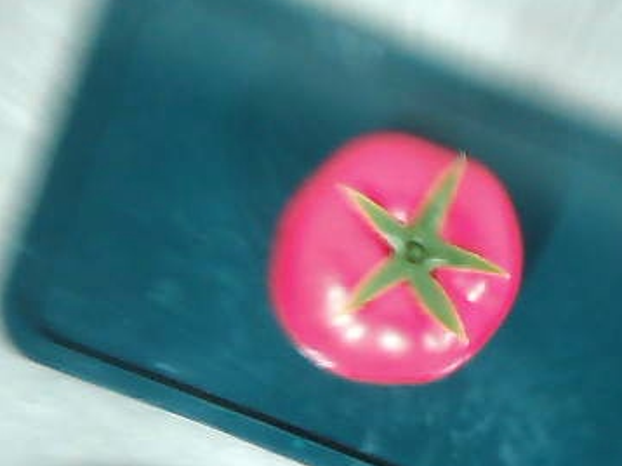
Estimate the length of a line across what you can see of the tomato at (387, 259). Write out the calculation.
True span ≈ 7.7 cm
Edge pixels: (282, 219), (509, 306)
Span in pixels = √((509 - 282)² + (306 - 219)²) = 243 px
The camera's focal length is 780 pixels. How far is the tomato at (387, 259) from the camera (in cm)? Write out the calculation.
Distance from the camera = focal length · true span / span in pixels = 780 · 7.7 / 243 = 24.7 cm
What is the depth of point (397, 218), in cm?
23.5
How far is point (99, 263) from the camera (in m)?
0.298
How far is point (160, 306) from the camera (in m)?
0.298
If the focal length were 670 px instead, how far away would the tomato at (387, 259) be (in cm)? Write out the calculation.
Distance from the camera = focal length · true span / span in pixels = 670 · 7.7 / 243 = 21.2 cm
